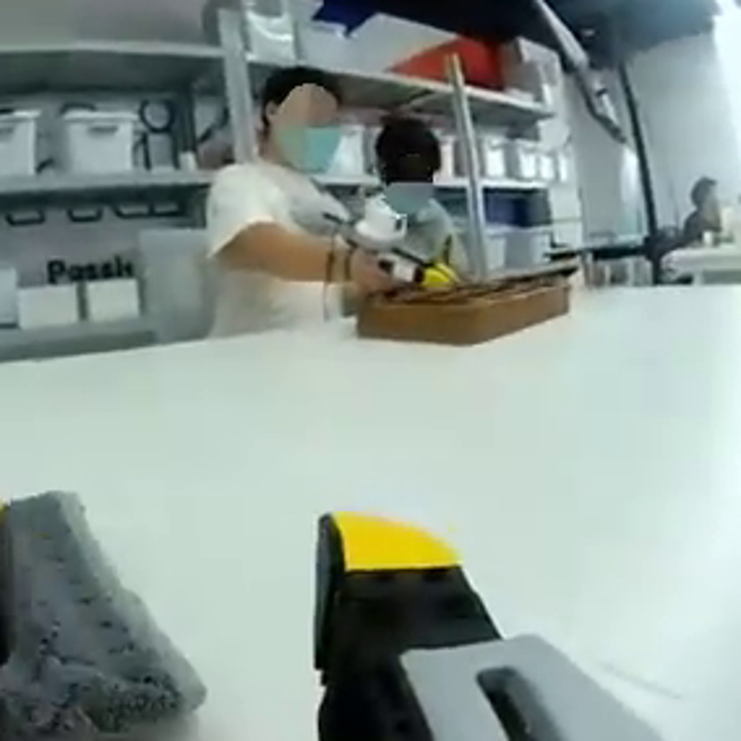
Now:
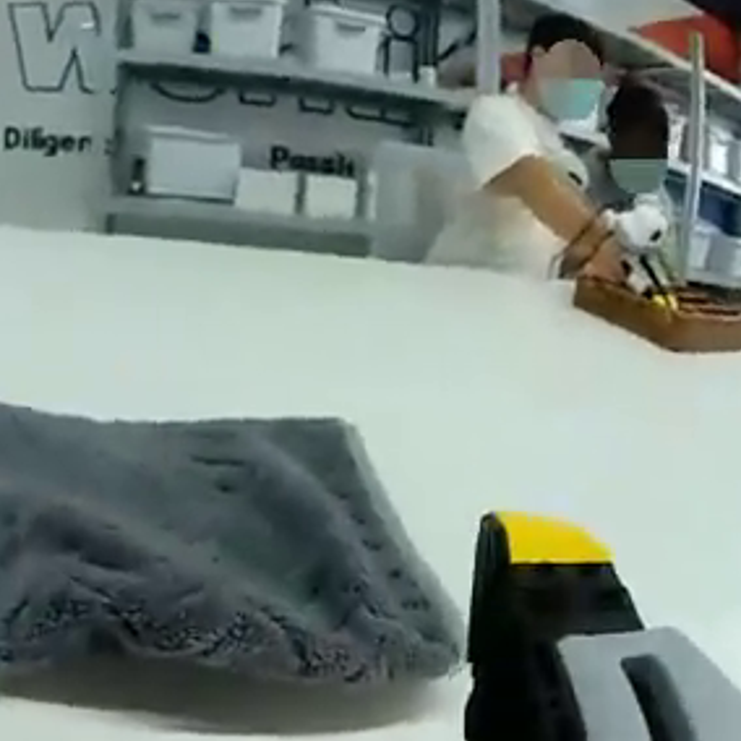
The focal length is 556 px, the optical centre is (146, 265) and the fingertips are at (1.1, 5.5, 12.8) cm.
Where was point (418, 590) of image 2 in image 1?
[128, 636]
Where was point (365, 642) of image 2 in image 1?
[55, 692]
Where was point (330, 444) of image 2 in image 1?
[47, 516]
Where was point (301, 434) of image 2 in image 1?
[19, 511]
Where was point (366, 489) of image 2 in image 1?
[81, 551]
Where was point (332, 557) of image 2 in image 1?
[27, 614]
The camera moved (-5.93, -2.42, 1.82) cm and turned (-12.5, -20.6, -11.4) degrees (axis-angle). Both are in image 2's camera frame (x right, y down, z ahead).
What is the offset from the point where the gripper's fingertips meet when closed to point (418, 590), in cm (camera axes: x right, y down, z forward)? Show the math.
In image 1: (128, 636)
Lens distortion: too large to triangulate
Depth by eye ≈ 14.4 cm
Right of the camera ≈ 9.0 cm
Down from the camera ≈ 10.8 cm
Offset = (right, down, depth) − fingertips = (9.0, 10.8, 14.4) − (1.1, 5.5, 12.8) = (7.9, 5.3, 1.6) cm
Is that point where the fingertips would close? no
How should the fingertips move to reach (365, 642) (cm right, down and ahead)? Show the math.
In image 1: (55, 692)
Lens distortion: too large to triangulate
Depth by eye ≈ 12.2 cm
Right of the camera ≈ 6.3 cm
Down from the camera ≈ 10.8 cm
Offset = (right, down, depth) − fingertips = (6.3, 10.8, 12.2) − (1.1, 5.5, 12.8) = (5.2, 5.3, -0.6) cm
Is that point where the fingertips would close? no
